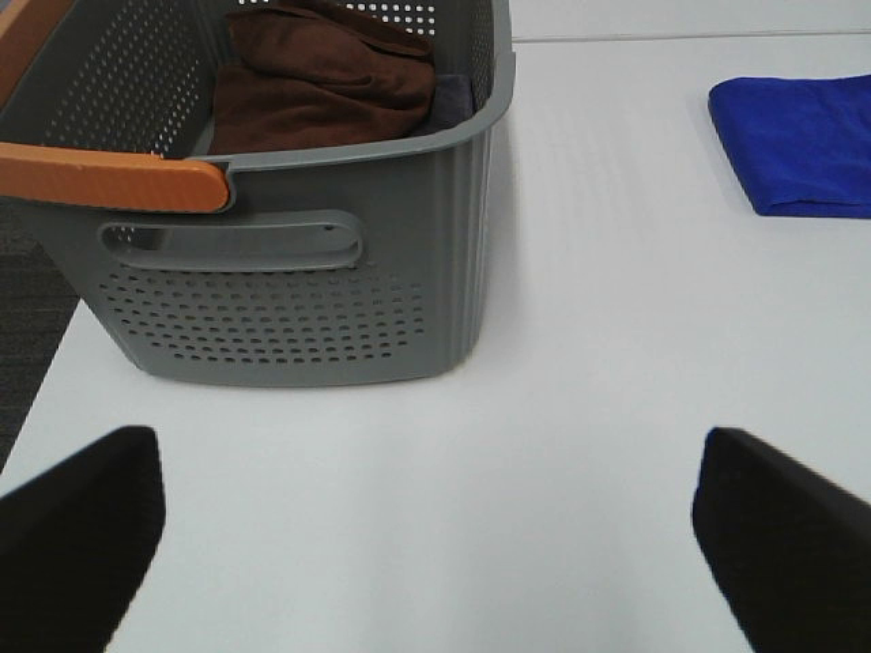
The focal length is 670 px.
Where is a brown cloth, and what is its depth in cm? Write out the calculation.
Location: (328, 75)
Opposite edges: (218, 76), (436, 76)
Apparent size = 436 - 218 = 218 px
Actual size ≈ 18.0 cm
Depth = focal length * actual size / apparent size = 670 * 18.0 / 218 = 55.3 cm
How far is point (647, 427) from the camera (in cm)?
38.9
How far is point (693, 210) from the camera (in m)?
0.497
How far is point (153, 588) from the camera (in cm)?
33.4
